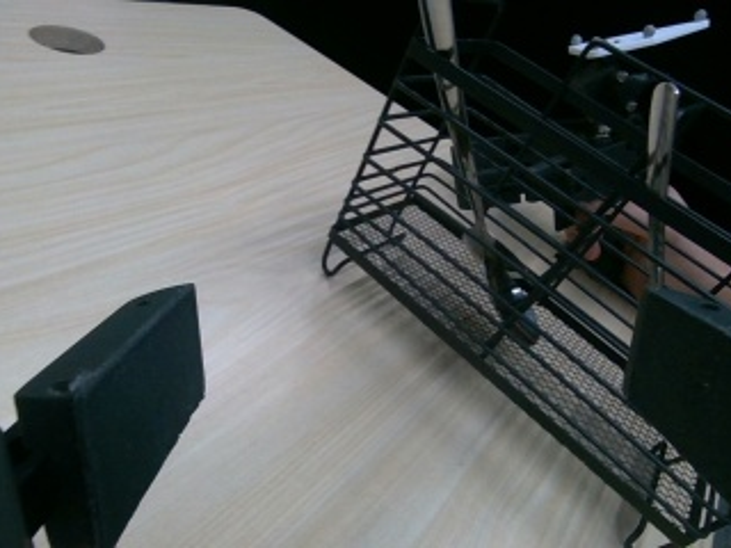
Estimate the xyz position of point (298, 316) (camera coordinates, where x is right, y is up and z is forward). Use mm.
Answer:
(-33, -21, 246)

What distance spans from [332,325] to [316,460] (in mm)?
72

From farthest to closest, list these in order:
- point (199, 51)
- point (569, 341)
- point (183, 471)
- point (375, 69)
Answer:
point (375, 69), point (199, 51), point (569, 341), point (183, 471)

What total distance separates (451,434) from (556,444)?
0.057m

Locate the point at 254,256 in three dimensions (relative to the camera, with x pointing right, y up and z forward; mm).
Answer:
(-59, 9, 267)

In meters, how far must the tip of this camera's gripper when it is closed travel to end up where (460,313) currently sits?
0.170

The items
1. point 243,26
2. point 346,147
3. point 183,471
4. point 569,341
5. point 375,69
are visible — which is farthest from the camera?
point 375,69

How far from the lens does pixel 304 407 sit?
0.208m

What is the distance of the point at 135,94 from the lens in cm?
35.2

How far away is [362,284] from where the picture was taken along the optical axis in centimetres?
27.9

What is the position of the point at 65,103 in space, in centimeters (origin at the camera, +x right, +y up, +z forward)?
(-19.1, 10.8, 31.5)

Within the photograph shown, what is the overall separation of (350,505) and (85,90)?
12.46 inches

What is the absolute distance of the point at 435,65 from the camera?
0.615 feet

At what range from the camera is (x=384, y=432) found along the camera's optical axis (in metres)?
0.212

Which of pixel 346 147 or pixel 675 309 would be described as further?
pixel 346 147

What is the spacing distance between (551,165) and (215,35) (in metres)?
0.364

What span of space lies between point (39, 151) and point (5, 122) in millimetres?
33

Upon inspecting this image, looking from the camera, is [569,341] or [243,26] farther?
[243,26]

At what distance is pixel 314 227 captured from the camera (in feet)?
0.998

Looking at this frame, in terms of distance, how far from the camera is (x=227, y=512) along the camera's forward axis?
168 millimetres

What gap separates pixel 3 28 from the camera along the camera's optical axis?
1.176 ft

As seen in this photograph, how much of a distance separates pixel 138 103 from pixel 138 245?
0.489ft

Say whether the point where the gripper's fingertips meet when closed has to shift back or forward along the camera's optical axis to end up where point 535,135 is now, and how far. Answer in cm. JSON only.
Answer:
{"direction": "forward", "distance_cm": 5.8}

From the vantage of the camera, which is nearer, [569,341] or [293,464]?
[293,464]

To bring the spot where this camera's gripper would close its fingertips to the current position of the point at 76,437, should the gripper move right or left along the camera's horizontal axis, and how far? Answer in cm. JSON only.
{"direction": "left", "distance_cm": 4.5}

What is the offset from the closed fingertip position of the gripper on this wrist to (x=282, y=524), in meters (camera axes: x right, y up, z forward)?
(-0.039, -0.079, 0.057)

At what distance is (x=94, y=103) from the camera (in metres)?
0.325
